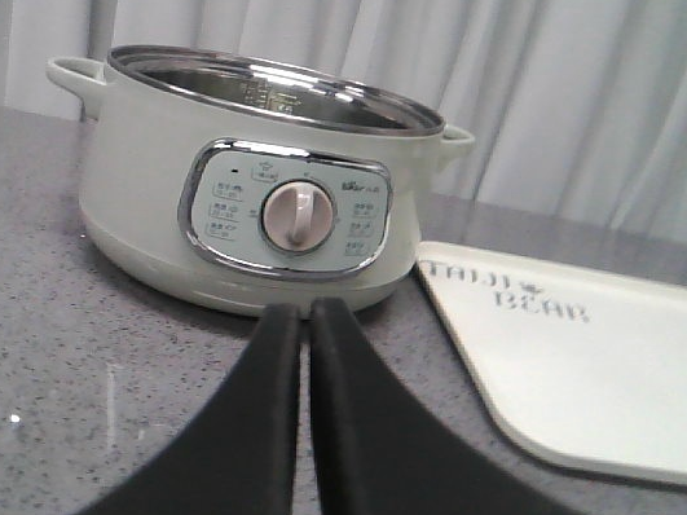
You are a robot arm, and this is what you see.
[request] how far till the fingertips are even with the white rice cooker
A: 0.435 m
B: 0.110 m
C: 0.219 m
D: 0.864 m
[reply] C
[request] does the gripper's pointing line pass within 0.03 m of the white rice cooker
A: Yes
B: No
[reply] B
